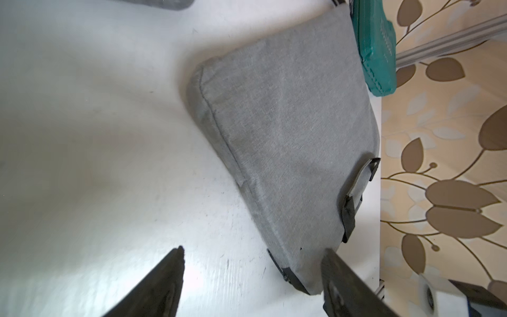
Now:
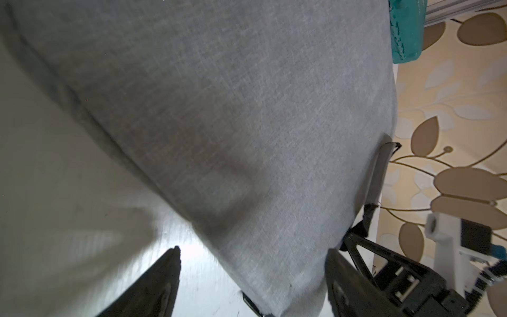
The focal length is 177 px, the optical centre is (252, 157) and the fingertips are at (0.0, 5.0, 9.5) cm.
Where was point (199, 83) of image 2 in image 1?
[251, 114]
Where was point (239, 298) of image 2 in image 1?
[265, 256]
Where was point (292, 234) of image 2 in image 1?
[300, 209]
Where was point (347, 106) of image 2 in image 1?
[331, 127]
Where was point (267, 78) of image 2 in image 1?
[282, 109]
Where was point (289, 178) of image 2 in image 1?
[295, 168]
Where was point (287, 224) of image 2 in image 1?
[296, 200]
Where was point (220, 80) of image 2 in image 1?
[260, 109]
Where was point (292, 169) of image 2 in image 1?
[297, 163]
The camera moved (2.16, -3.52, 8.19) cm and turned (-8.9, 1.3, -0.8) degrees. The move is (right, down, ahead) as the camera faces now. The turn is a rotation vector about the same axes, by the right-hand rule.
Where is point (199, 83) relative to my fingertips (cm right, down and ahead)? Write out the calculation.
In image 1: (251, 114)
Lens distortion: small
Without the rotation = (251, 114) rotated by (8.9, -1.3, 0.8) degrees = (248, 83)
Shift in x = 248 − 199 = 49 px
Pixels from centre = 248 − 252 = -4 px
Depth = (focal length × move right − pixels from centre × move ahead) ÷ shift = (177 × 2.16 − (-4) × 8.19) ÷ 49 = (382.32 − (-32.76)) ÷ 49 = 415.08 ÷ 49 = 8.5 cm
Right of the camera ≈ -2.6 cm
Down from the camera ≈ -3.3 cm
From the fingertips = (right, down, depth) − fingertips = (-2.6, -3.3, 8.5) − (0.0, 5.0, 9.5) = (-2.6, -8.3, -1.0) cm
Between the fingers? no
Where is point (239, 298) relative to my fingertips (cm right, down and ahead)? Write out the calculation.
In image 1: (265, 256)
Lens distortion: small
Without the rotation = (265, 256) rotated by (8.9, -1.3, 0.8) degrees = (259, 223)
Shift in y = 223 − 298 = -75 px
Pixels from centre = 223 − 157 = 66 px
Depth = (focal length × move down − pixels from centre × move ahead) ÷ shift = (177 × (-3.52) − 66 × 8.19) ÷ (-75) = (-623.04 − 540.54) ÷ (-75) = -1163.58 ÷ (-75) = 15.5 cm
Right of the camera ≈ -1.2 cm
Down from the camera ≈ 11.6 cm
From the fingertips = (right, down, depth) − fingertips = (-1.2, 11.6, 15.5) − (0.0, 5.0, 9.5) = (-1.2, 6.6, 6.0) cm
Between the fingers? no
